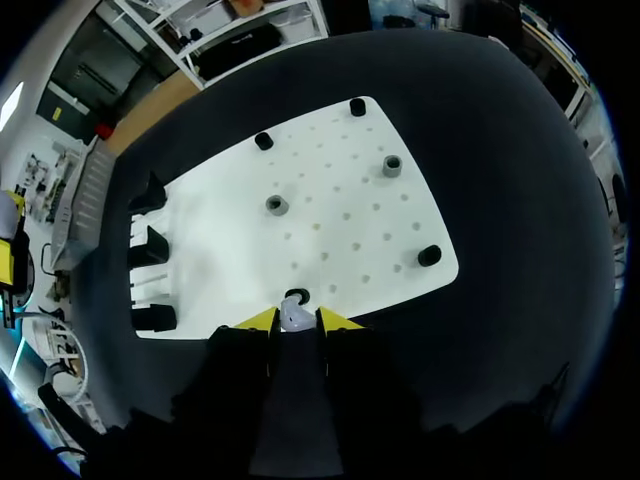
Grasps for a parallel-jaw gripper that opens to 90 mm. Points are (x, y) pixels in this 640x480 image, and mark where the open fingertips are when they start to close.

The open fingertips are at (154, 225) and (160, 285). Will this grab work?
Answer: Yes

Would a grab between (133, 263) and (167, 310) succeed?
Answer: No

